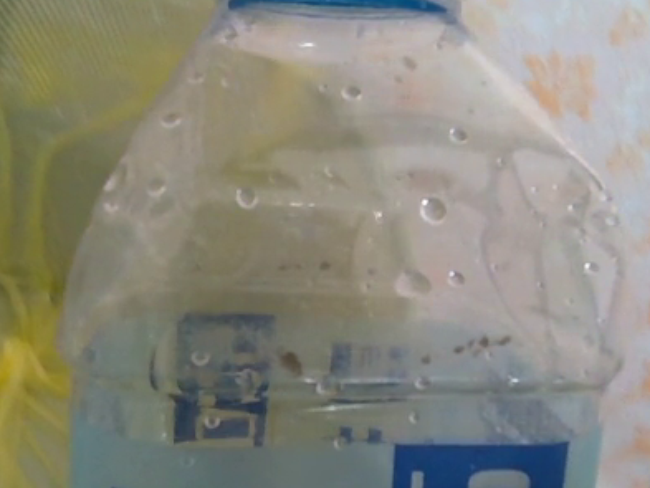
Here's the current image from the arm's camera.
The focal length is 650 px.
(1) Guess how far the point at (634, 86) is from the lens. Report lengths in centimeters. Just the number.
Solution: 43.8
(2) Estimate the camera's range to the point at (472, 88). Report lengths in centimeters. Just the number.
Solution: 7.8
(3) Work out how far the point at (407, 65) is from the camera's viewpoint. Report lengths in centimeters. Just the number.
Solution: 8.0
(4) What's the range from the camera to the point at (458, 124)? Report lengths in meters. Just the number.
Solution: 0.076
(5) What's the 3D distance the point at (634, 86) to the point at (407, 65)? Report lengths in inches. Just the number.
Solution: 16.4
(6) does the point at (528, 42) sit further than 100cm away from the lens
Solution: No.
